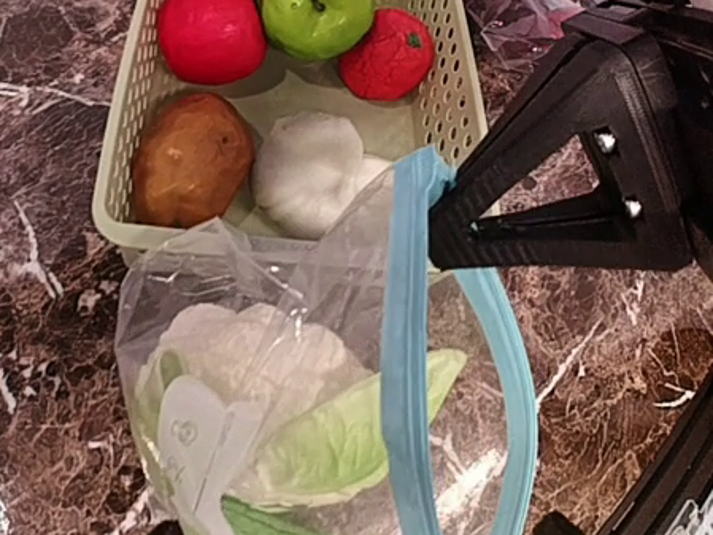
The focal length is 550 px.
Camera-to-pixel column 116, row 138 range? Measure in inches. Number only. 9.6
Camera-to-pixel column 645, row 343 range? Measure in inches. Number only. 15.9
Camera-to-pixel column 593, row 448 range? Measure in inches. Number only. 14.1
